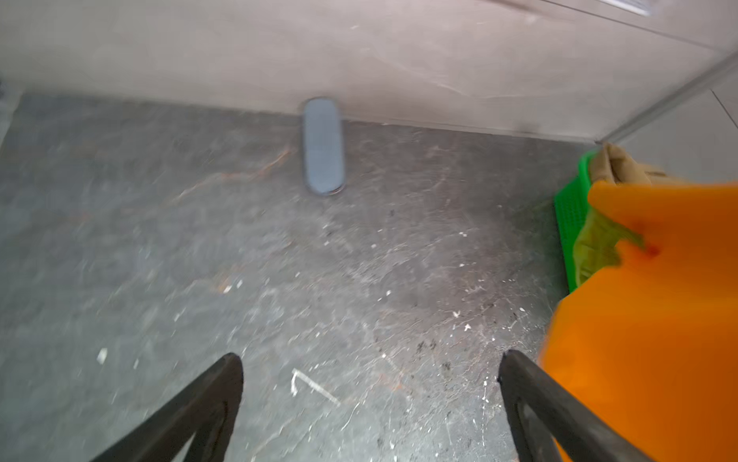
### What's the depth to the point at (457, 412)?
36.8 centimeters

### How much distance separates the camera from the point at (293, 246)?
38.1 centimeters

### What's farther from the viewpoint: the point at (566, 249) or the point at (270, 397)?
The point at (566, 249)

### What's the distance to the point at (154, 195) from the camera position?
35.5 centimeters

